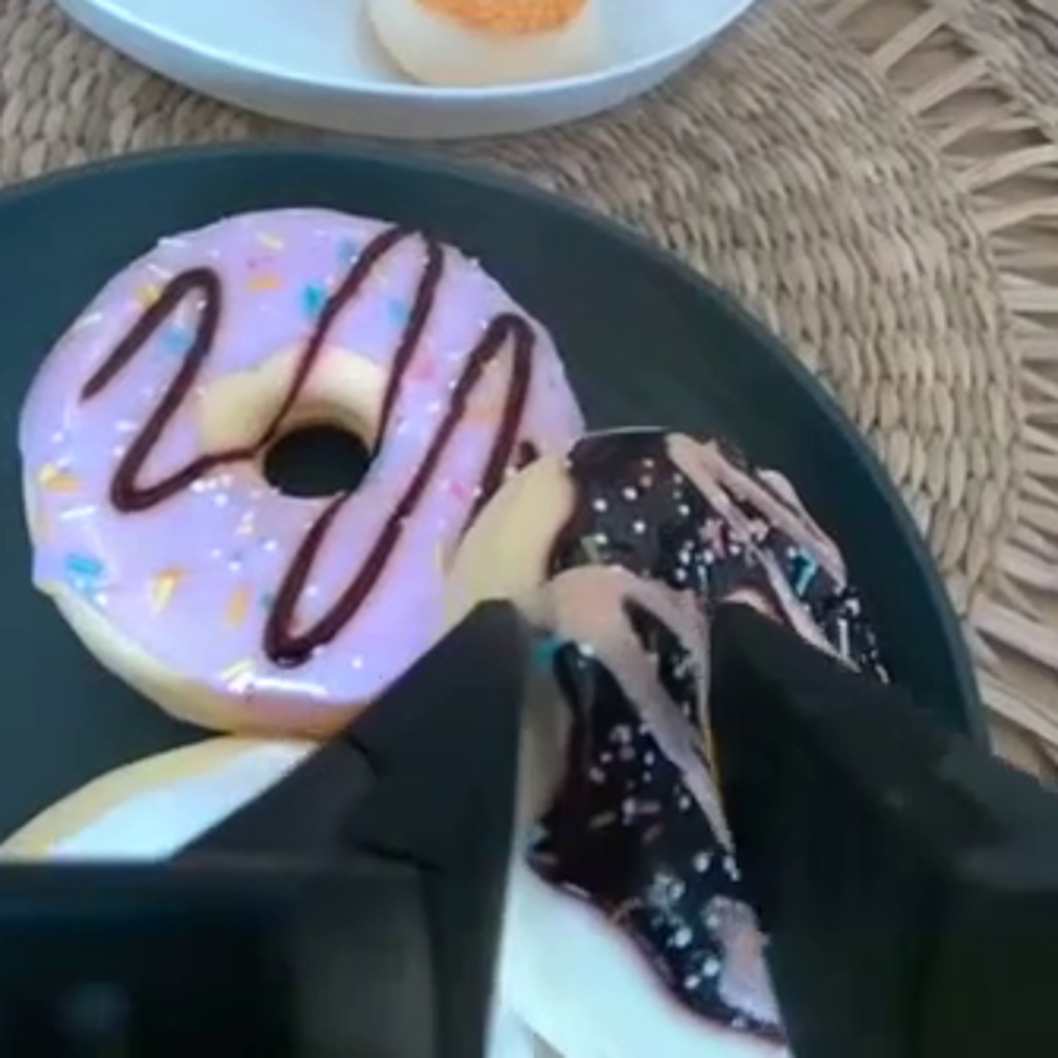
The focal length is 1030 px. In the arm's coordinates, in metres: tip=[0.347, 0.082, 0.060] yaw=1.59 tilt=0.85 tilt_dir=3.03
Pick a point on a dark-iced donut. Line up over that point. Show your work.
Dark-iced donut: at (677, 680)
Spot straight below the gripper: (638, 660)
Gap right in the image ~ 0.004 m
Gap up in the image ~ -0.003 m
Image right, in the arm's axes = (cos(yaw), sin(yaw)) = (cos(1.59), sin(1.59)) = (-0.019, 1.000)
Image up, in the arm's axes = (-sin(yaw), cos(yaw)) = (-1.000, -0.019)
Move = gap right * image right + gap up * image up = 0.004 * (-0.019, 1.000) + (-0.003) * (-1.000, -0.019) = (0.003, 0.004) m
New position = tip + move = (0.347, 0.082) + (0.003, 0.004) = (0.350, 0.086) m
Distance to move = sqrt(0.003**2 + 0.004**2) = 0.005 m
Lined up already (within 0.02 m)? 0.005 < 0.02, so yes
